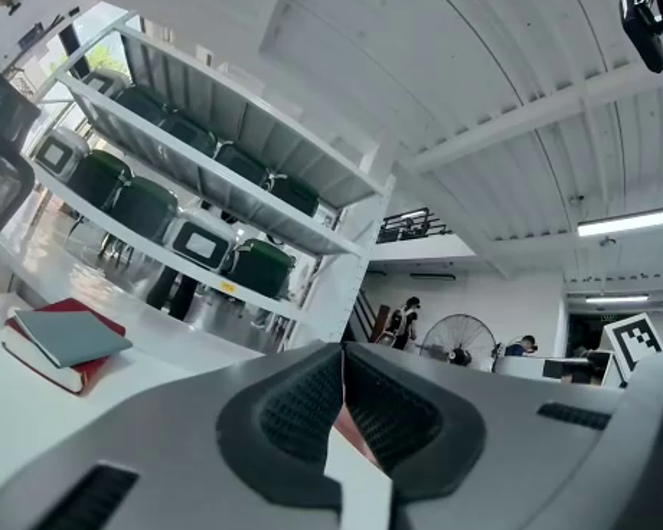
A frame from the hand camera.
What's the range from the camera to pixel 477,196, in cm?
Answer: 245.4 cm.
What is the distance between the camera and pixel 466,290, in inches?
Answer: 181.6 in.
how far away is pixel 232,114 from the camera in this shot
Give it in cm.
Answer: 110.6 cm.
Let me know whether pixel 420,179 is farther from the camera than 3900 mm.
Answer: No.
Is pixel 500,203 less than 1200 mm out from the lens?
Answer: No.
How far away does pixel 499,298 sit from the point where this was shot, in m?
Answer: 3.922 m.
